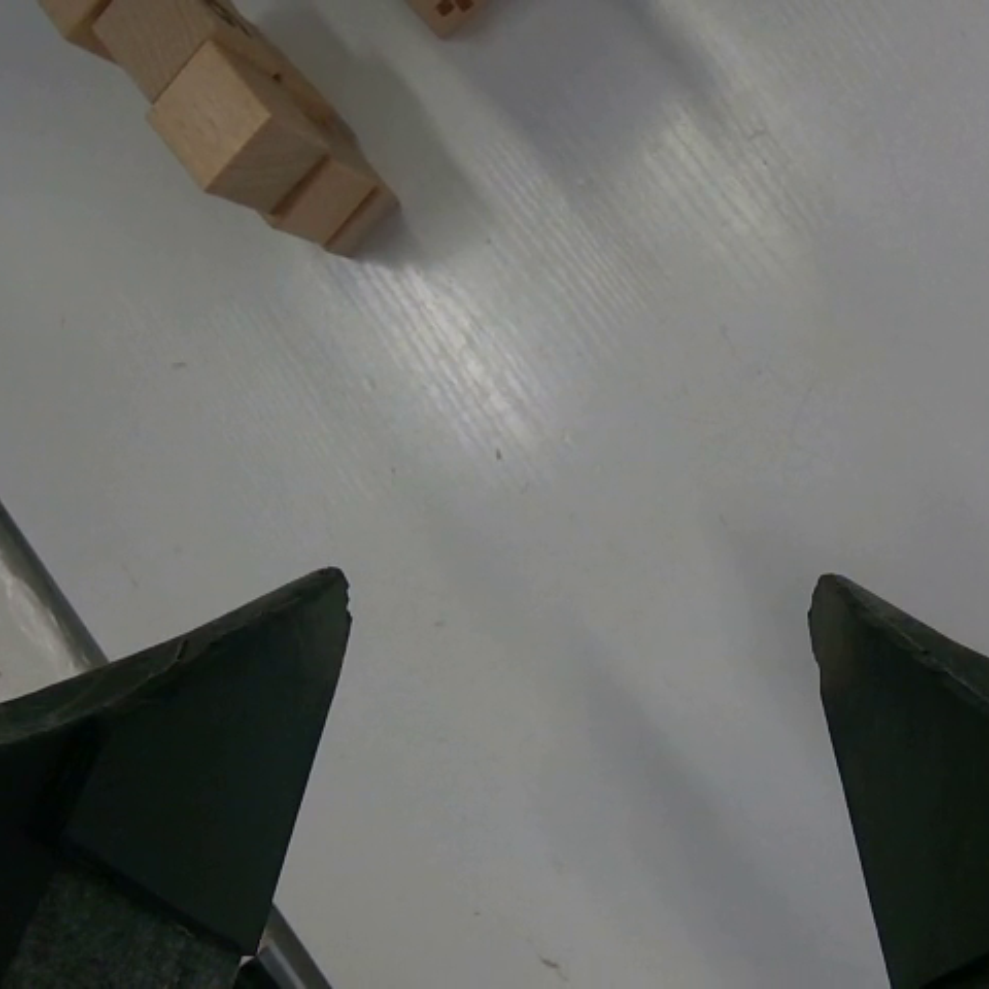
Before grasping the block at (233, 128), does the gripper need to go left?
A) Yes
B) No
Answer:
A)
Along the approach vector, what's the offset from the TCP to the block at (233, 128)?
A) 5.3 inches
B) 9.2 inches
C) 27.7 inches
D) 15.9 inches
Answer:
A)
